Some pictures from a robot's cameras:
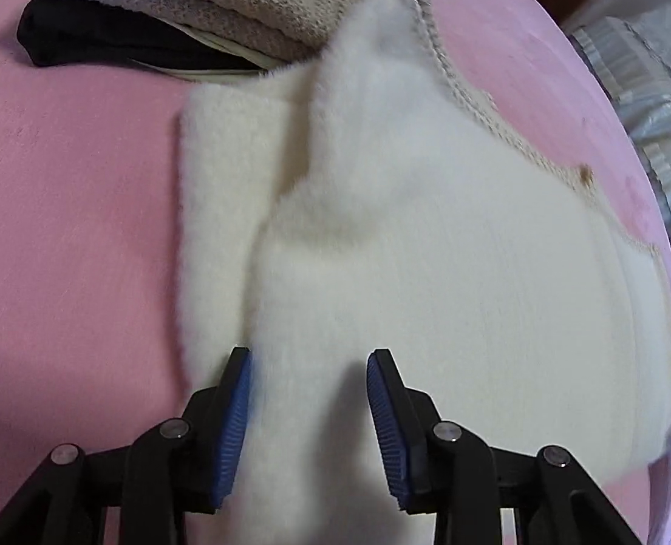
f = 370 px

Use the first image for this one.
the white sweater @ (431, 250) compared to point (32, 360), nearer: point (32, 360)
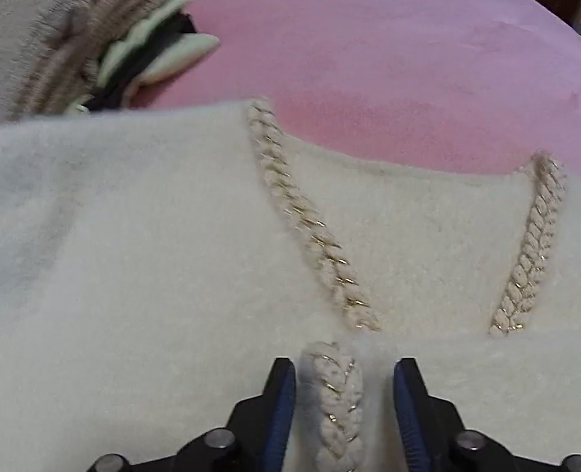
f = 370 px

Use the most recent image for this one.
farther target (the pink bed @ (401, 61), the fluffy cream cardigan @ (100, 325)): pink bed
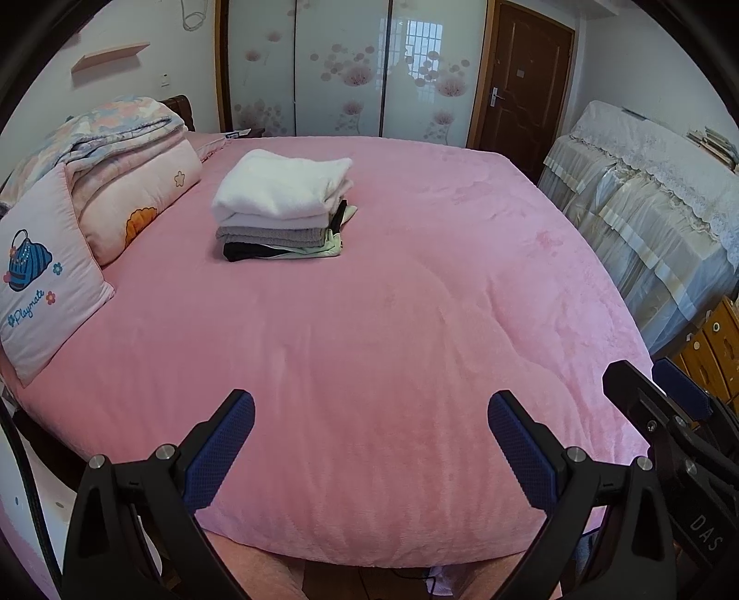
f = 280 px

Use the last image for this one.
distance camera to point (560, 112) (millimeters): 1837
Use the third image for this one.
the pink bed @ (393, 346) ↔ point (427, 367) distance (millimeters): 60
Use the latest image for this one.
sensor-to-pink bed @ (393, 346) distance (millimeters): 422
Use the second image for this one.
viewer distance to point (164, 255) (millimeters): 143
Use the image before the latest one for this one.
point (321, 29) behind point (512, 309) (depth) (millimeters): 206
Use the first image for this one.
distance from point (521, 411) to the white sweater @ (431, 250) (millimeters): 103
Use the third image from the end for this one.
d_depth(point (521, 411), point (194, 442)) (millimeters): 104
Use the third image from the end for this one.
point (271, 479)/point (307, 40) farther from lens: point (307, 40)
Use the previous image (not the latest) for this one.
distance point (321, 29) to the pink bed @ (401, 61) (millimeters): 98
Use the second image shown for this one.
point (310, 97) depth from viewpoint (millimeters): 252
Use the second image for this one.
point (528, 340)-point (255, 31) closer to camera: point (528, 340)
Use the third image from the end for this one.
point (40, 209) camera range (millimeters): 116
